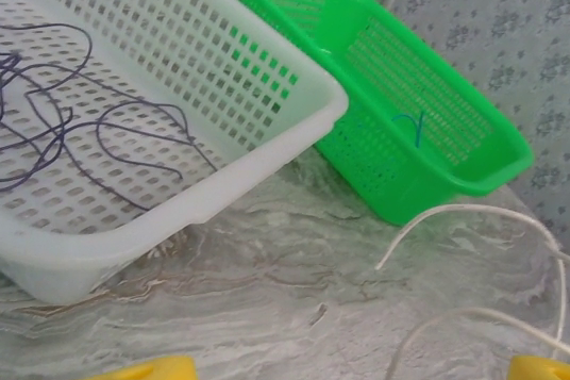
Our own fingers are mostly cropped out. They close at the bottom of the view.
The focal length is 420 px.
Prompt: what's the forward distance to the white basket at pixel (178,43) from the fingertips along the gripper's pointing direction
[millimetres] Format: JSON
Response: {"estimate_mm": 311}

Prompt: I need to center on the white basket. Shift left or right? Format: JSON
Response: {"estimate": "left"}

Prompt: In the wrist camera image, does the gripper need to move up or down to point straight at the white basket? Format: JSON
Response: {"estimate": "up"}

